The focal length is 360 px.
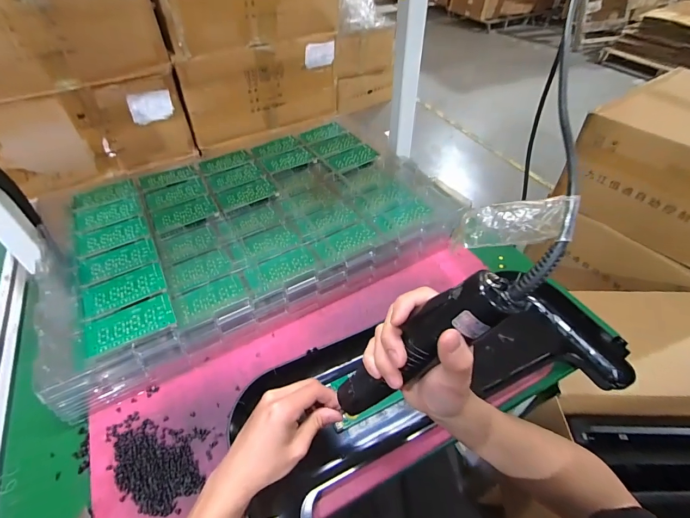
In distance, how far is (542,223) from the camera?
0.236m

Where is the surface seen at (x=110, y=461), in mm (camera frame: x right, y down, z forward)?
(-275, 237, 426)

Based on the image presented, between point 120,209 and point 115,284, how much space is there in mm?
195

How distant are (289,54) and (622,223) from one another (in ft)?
3.652

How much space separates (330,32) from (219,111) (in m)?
0.435

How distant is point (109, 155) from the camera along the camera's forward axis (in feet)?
3.521

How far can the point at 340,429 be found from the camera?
437mm

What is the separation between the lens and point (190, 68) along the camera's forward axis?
1031mm

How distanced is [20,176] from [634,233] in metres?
1.699

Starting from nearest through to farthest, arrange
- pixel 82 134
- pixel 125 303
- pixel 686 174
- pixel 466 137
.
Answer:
pixel 125 303 < pixel 686 174 < pixel 82 134 < pixel 466 137

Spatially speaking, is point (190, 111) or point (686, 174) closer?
point (686, 174)

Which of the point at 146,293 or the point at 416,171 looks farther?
the point at 416,171

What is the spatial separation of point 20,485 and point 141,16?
1.011 meters

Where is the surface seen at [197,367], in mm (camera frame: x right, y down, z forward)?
(-208, 152, 512)

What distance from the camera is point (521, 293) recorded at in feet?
0.778

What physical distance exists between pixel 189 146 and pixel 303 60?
1.538ft

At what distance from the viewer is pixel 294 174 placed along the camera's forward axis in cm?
74.6

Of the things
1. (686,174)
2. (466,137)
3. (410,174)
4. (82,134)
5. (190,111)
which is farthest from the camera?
(466,137)

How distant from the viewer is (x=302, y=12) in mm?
1094

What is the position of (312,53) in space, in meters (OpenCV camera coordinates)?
(-0.105, -0.669, 1.182)

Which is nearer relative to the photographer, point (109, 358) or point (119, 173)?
point (109, 358)

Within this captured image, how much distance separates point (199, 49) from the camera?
3.307 feet

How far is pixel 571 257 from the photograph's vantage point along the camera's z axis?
1205mm
